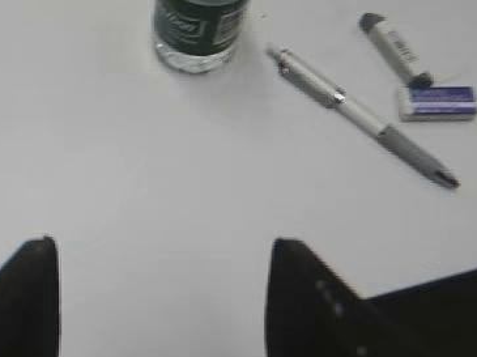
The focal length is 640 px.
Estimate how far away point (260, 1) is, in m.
0.448
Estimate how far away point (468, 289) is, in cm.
38.7
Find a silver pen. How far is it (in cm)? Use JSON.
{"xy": [294, 69], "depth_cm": 41.8}
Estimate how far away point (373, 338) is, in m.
0.084
